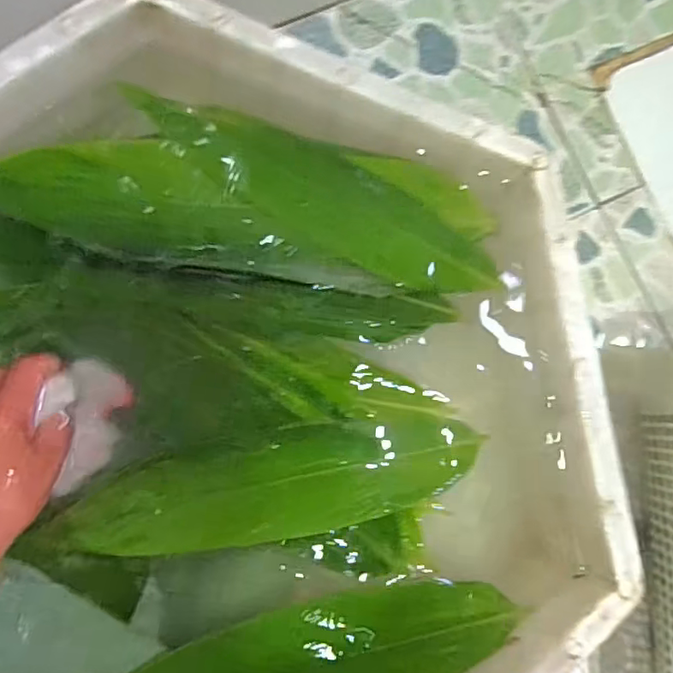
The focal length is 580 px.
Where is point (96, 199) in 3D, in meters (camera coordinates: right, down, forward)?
(-0.178, -0.101, 0.428)

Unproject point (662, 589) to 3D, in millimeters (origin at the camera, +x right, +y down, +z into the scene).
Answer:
(283, 220, 502)

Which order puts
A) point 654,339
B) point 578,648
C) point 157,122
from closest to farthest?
1. point 578,648
2. point 157,122
3. point 654,339

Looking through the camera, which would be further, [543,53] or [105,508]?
[543,53]

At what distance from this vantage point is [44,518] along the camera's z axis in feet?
1.273

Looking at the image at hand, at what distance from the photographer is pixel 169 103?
0.427 m

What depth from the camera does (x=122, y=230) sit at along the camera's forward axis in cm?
42.9

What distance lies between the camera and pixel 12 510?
348 mm

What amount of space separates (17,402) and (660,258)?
22.60 inches

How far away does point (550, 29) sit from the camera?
1.887 ft

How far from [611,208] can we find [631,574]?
340 mm

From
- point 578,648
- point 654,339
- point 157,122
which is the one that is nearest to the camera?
point 578,648

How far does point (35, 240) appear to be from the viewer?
42.3cm

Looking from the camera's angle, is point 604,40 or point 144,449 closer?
point 144,449

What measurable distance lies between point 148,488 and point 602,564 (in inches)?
12.74

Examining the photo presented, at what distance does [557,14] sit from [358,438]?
475mm

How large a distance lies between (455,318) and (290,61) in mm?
225

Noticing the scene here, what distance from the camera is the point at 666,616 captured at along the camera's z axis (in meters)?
0.496

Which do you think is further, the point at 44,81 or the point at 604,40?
the point at 604,40

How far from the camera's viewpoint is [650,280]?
0.561 m

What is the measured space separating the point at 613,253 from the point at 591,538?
0.283m

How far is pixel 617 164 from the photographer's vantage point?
569 mm

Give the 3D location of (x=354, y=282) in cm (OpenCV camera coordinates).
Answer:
(1.4, -4.1, 44.0)
